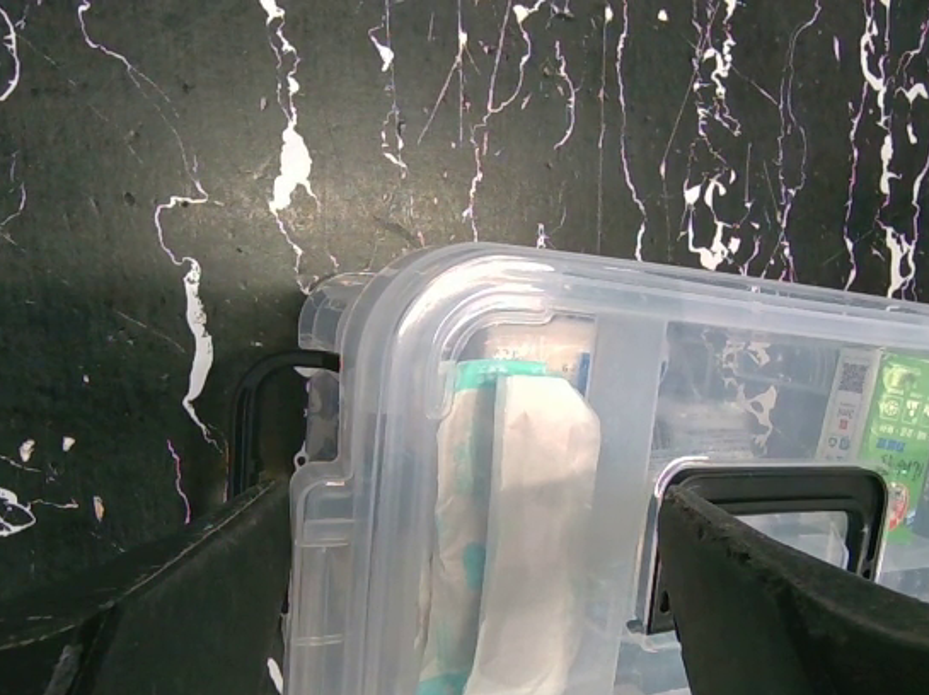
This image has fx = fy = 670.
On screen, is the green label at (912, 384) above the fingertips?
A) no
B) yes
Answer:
B) yes
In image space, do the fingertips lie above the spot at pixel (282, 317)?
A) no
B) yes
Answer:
A) no
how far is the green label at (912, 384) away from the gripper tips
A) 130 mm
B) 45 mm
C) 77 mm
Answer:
A) 130 mm
